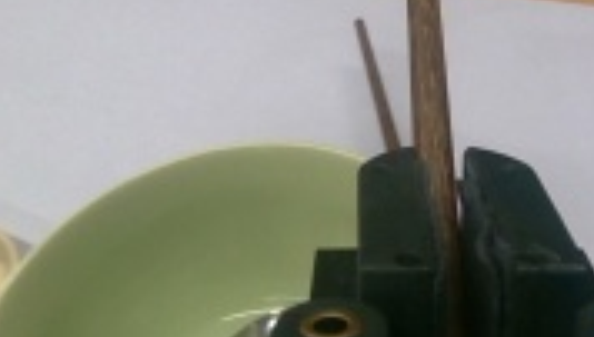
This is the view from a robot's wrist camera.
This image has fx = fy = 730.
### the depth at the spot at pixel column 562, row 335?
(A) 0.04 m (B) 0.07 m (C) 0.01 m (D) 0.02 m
(B)

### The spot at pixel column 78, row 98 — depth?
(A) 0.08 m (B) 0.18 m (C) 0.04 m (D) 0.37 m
(D)

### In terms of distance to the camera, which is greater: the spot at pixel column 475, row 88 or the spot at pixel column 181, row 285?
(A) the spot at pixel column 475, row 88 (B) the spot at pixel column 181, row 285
(A)

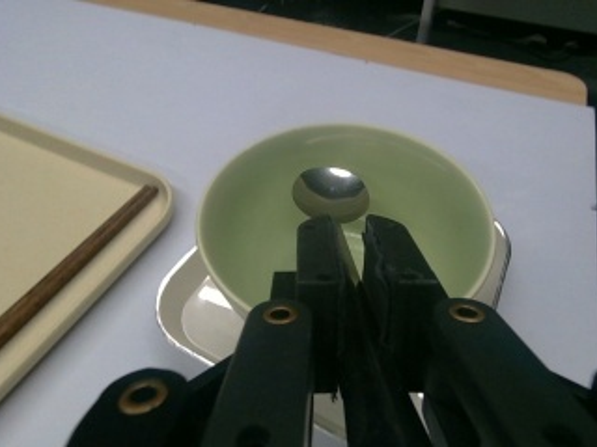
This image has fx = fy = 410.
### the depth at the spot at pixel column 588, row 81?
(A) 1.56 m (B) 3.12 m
(A)

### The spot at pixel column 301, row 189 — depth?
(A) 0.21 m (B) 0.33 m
(A)

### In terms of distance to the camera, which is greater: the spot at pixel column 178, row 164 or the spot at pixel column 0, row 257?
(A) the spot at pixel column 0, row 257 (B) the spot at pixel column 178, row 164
(B)

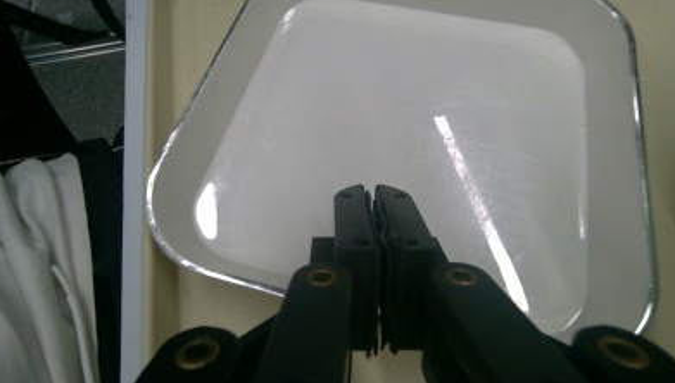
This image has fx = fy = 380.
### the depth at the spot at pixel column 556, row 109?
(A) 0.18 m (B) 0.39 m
(A)

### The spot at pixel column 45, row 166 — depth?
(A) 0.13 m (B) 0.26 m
(B)

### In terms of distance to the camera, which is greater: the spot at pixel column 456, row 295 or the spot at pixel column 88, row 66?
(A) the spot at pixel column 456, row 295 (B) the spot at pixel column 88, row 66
(B)

